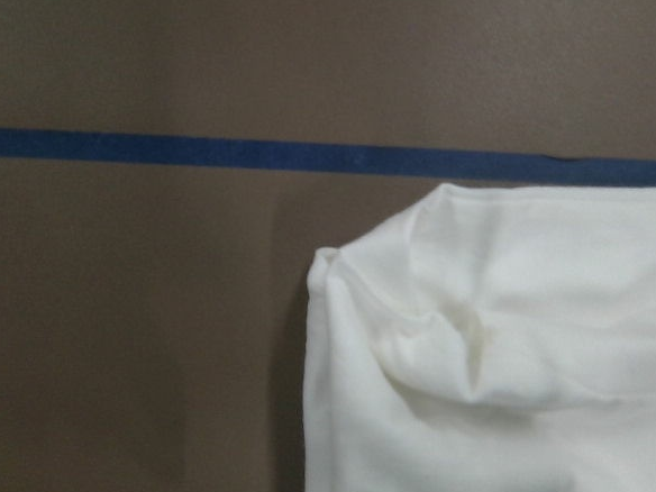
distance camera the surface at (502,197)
around 0.166 m
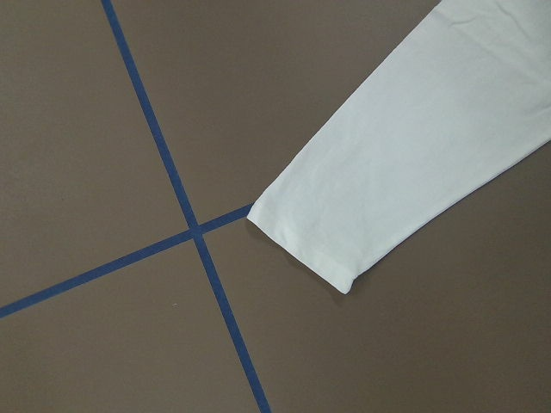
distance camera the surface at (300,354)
around 0.393 m
